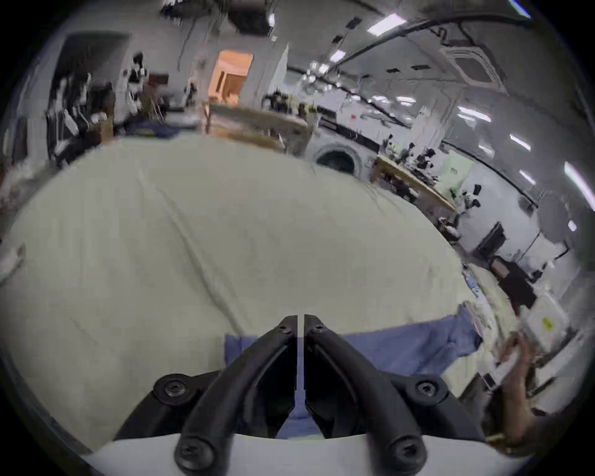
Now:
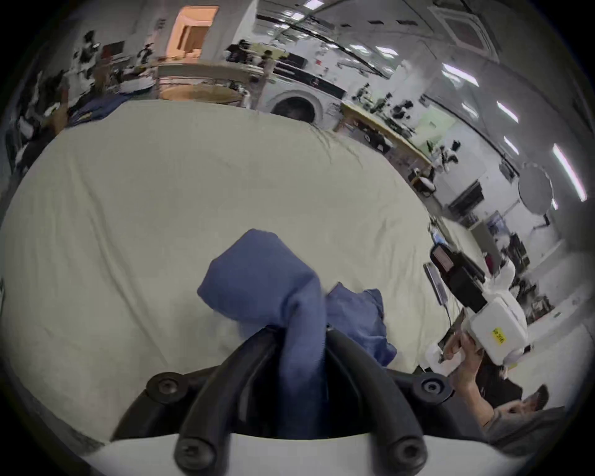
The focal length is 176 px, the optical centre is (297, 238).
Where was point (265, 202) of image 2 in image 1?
[344, 246]
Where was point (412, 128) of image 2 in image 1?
[435, 177]
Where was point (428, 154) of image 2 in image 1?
[452, 201]
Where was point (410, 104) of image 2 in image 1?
[432, 152]
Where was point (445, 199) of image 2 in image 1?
[470, 245]
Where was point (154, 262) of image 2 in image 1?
[258, 289]
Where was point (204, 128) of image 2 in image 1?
[273, 172]
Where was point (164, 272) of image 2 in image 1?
[269, 300]
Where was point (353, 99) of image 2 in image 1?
[382, 151]
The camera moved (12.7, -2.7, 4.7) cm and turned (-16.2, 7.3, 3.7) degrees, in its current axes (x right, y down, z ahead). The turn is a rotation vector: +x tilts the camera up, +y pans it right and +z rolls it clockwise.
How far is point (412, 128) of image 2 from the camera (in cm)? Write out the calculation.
Same point in image 1: (435, 177)
Lens distortion: too large to triangulate
Depth ~ 328.6 cm
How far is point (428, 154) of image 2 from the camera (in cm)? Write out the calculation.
Same point in image 1: (452, 201)
Lens distortion: too large to triangulate
Depth ~ 321.7 cm
